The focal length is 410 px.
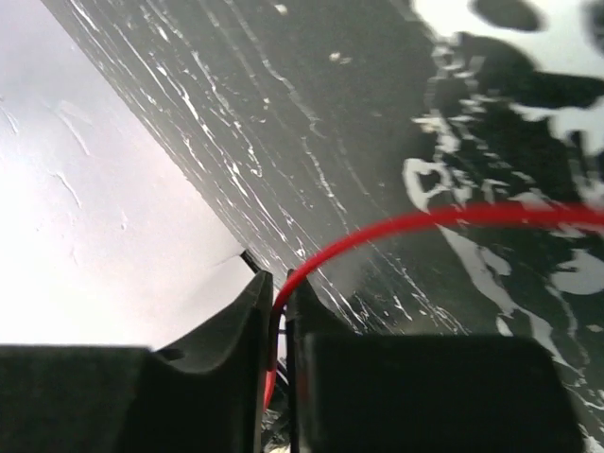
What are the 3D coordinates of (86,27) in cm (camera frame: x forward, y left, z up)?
(35.4, 18.8, 17.3)

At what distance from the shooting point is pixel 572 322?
3.47 inches

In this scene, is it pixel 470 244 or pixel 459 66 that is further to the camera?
pixel 470 244

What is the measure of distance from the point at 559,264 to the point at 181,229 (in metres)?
0.67

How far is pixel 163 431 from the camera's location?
4.9cm

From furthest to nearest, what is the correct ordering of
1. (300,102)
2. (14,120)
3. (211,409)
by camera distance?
(14,120) > (300,102) > (211,409)

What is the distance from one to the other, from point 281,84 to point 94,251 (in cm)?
61.9

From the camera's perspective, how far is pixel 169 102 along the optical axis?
0.948ft

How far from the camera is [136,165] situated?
2.134 ft

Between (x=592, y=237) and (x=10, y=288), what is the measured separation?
728 mm

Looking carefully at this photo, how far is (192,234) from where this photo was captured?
706mm

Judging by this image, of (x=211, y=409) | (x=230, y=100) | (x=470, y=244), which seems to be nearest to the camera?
(x=211, y=409)

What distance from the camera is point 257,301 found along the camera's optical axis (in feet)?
0.38

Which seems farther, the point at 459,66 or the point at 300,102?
the point at 300,102

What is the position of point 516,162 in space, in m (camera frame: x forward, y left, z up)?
(0.070, -0.037, 0.011)

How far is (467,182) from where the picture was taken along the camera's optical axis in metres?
0.08

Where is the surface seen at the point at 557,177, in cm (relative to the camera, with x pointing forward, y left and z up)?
(6.5, -4.1, 0.8)

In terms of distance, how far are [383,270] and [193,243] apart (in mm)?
585

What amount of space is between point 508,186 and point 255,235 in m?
0.37

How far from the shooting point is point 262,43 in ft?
0.37

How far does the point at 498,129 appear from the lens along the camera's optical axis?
6.8 cm

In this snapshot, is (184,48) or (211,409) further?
(184,48)

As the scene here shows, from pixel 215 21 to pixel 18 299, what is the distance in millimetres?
649
